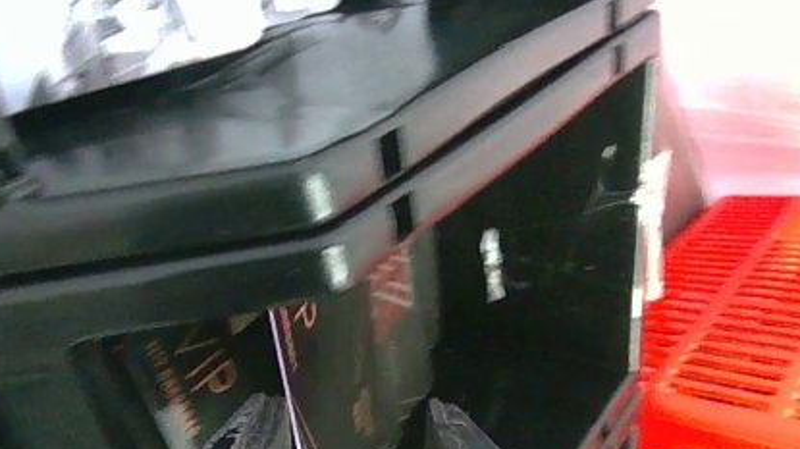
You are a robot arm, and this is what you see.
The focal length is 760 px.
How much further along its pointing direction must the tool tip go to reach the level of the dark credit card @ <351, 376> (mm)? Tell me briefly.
34 mm ahead.
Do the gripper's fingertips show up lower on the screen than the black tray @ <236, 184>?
Yes.
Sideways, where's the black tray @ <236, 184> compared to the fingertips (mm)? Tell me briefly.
From here, 14 mm left.
